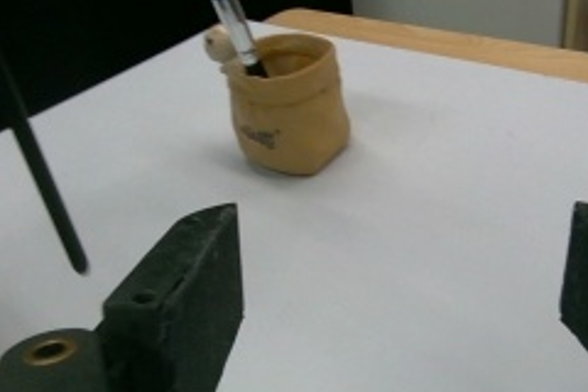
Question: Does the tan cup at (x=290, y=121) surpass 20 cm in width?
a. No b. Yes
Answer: a.

